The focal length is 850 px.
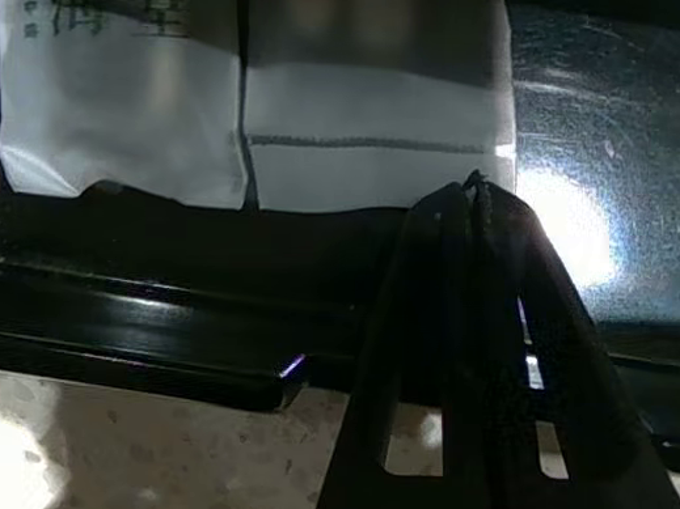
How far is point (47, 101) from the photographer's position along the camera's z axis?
0.439 ft

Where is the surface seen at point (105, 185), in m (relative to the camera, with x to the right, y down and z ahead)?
(-0.040, -0.012, 0.148)

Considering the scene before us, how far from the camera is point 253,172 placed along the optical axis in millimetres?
137

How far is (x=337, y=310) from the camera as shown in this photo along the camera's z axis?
0.150m

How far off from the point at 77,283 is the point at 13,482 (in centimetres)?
4.2

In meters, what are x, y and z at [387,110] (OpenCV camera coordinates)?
(0.007, -0.022, 0.128)

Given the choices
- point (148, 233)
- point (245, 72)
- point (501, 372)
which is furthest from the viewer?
point (148, 233)

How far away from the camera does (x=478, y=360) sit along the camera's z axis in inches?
3.76

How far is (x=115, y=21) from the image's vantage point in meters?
0.127

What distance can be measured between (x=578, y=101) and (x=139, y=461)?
4.01 inches

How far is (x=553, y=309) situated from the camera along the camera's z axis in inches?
4.07

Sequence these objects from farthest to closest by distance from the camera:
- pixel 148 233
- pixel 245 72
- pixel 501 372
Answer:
pixel 148 233 > pixel 245 72 > pixel 501 372

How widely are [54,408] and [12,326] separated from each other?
1.42 inches

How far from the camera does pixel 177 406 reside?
0.160 metres

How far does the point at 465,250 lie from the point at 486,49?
0.031m

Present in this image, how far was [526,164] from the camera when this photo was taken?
140mm

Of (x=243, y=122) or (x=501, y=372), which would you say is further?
(x=243, y=122)

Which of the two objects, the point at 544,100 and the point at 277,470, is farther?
the point at 277,470

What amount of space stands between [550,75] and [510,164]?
0.059 feet

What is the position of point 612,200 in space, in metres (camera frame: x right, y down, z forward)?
(0.045, -0.009, 0.139)

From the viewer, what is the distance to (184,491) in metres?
0.161

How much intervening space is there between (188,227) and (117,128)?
22 mm

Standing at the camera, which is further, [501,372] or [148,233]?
[148,233]
